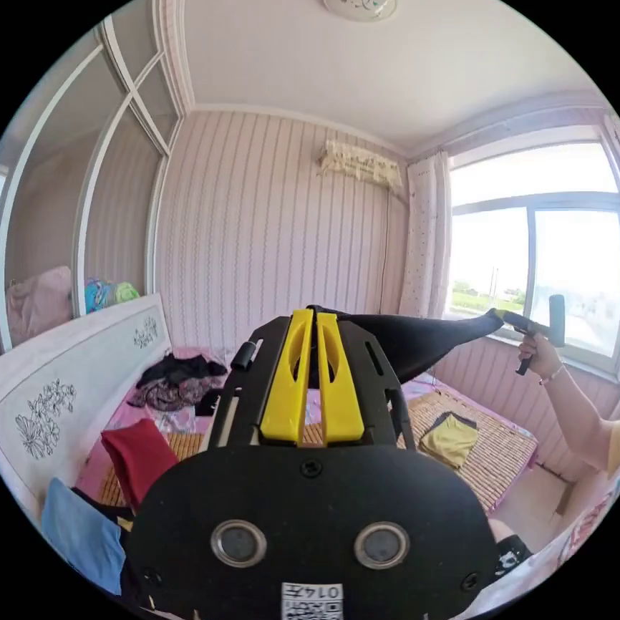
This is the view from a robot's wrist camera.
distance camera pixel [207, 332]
2.3m
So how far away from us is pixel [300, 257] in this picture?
2.5m
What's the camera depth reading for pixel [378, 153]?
2.5m
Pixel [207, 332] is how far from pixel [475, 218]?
3.9m
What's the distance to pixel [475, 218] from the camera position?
2.1m
